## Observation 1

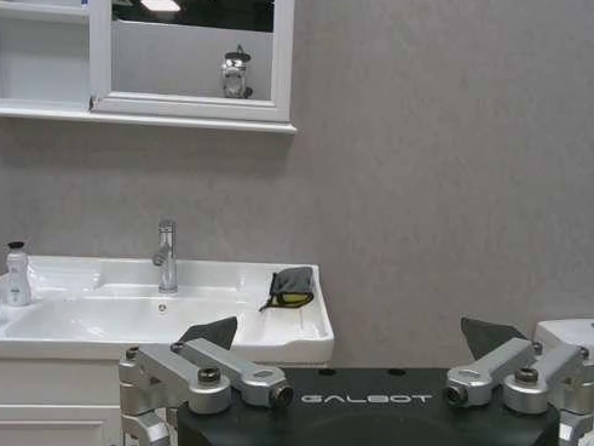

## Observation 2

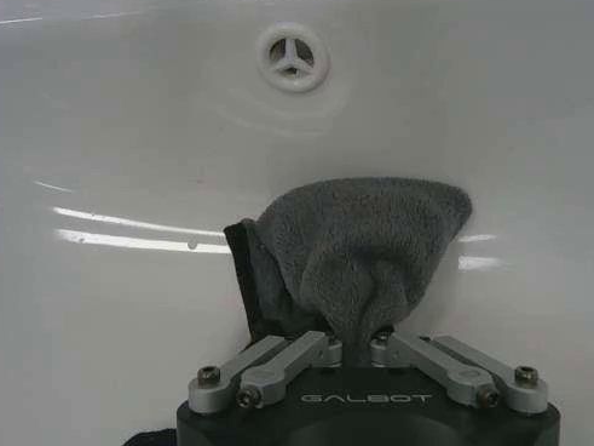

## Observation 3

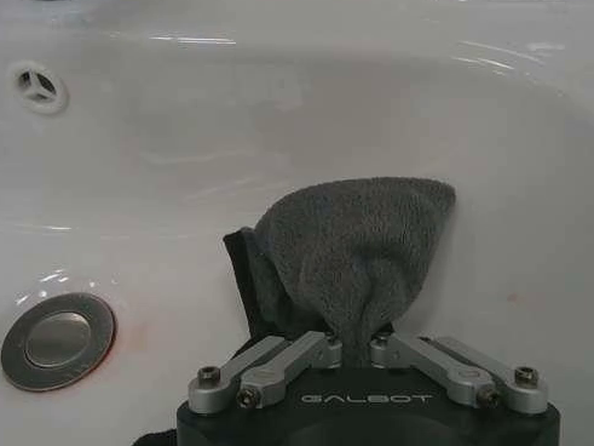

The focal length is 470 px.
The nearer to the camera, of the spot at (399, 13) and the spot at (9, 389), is the spot at (399, 13).
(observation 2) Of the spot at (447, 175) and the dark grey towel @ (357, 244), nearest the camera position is the dark grey towel @ (357, 244).
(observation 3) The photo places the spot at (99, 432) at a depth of 10 inches.
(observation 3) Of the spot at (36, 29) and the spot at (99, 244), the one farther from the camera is the spot at (99, 244).
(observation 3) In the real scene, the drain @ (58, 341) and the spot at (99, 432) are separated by 2 inches, point to point.
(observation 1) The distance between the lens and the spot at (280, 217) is 50 inches.
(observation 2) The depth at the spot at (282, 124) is 9 inches.
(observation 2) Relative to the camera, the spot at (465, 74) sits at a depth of 7 inches.
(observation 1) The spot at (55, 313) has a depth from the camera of 43 inches.
